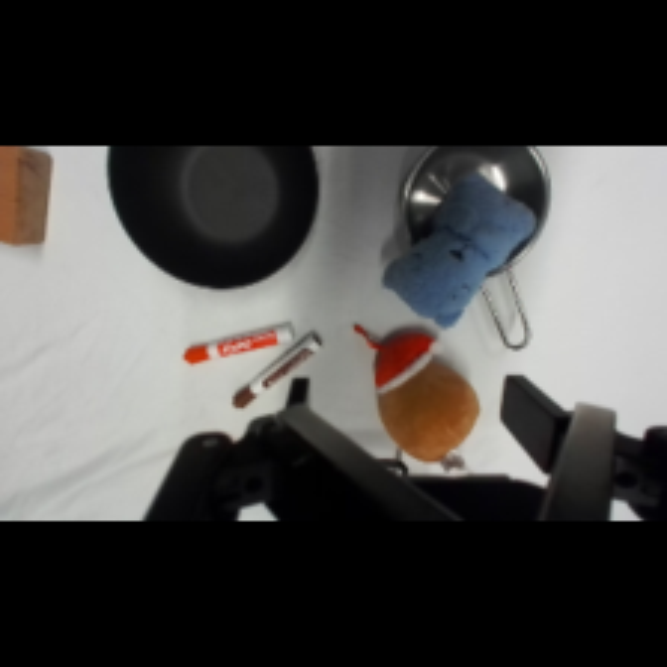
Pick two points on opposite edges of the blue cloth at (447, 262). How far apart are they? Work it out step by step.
Actual size ≈ 12.8 cm
Edges: (409, 306), (506, 197)
Apparent size = √((506 − 409)² + (306 − 197)²) = 146 px
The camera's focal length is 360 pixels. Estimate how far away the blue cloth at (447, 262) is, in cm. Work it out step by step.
Depth = focal length × actual size / apparent size = 360 × 12.8 / 146 = 31.6 cm
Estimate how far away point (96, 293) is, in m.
0.386
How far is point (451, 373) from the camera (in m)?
0.368
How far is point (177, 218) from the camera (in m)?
0.355
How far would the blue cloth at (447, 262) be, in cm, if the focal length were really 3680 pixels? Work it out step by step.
Depth = focal length × actual size / apparent size = 3680 × 12.8 / 146 = 322.6 cm
